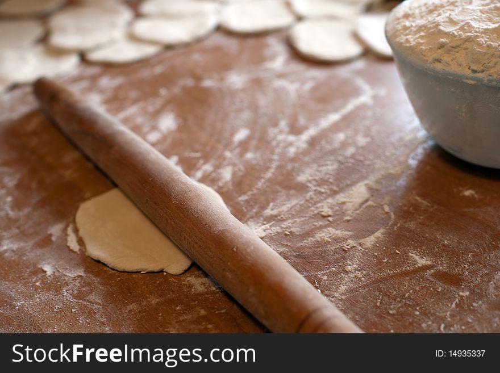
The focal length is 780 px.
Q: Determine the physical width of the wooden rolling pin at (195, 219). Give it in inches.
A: ~1.6 inches
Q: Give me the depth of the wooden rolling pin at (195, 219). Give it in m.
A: ~0.549 meters
